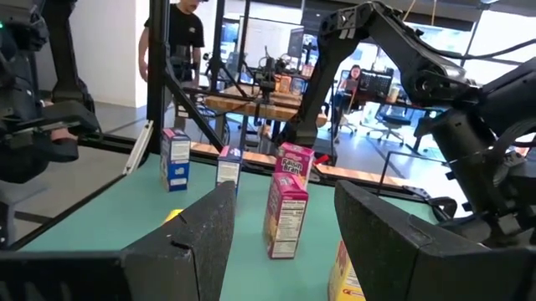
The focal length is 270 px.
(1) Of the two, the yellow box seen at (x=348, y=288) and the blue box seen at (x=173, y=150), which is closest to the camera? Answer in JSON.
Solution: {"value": "yellow box"}
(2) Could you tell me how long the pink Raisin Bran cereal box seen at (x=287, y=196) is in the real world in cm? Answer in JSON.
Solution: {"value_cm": 13.7}
